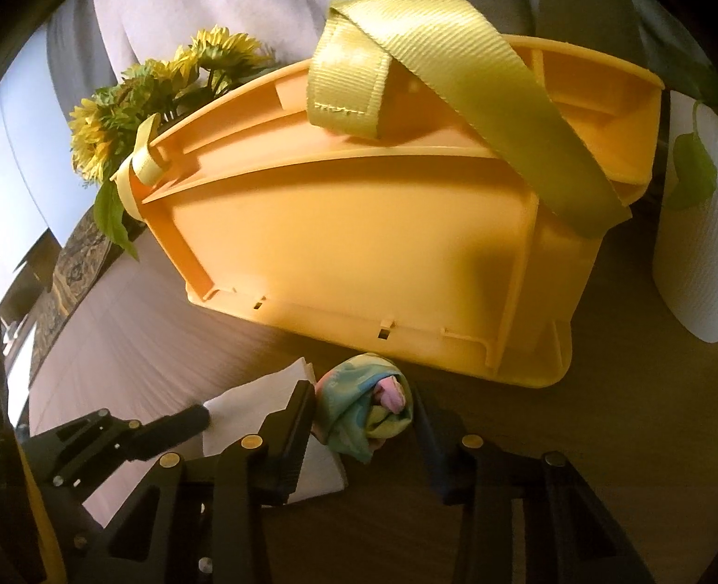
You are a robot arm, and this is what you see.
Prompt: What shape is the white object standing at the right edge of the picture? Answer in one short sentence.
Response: It is shaped like an upright cylinder.

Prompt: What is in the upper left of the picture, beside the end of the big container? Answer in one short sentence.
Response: It is a bunch of yellow flowers with green leaves.

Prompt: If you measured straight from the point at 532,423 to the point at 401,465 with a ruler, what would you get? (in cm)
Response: 6.6 centimeters

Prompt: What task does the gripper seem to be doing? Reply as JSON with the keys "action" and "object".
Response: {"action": "grasping", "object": "bundled multicoloured cloth"}

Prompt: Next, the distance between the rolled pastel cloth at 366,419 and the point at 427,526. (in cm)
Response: 5.9 centimeters

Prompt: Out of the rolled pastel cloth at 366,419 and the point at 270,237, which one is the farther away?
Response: The point at 270,237

